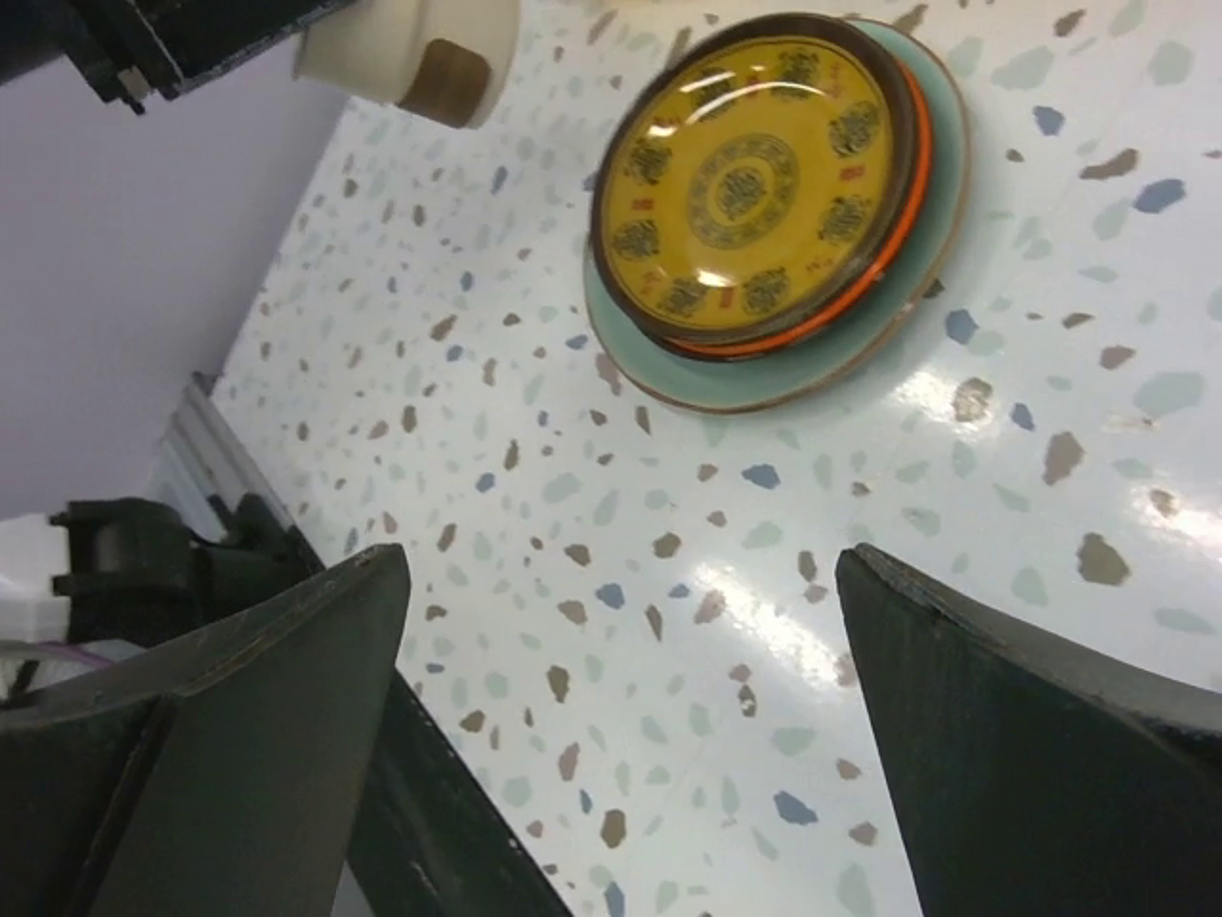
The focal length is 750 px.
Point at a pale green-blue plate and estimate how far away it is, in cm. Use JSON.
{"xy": [760, 383], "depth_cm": 33.7}
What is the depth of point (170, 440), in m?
0.736
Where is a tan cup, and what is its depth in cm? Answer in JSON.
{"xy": [434, 58], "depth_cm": 31.6}
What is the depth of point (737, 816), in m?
0.330
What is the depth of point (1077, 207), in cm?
29.4
